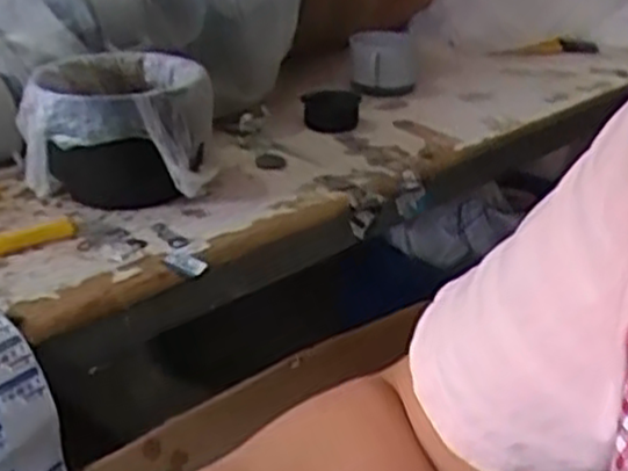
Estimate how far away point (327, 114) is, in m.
0.98
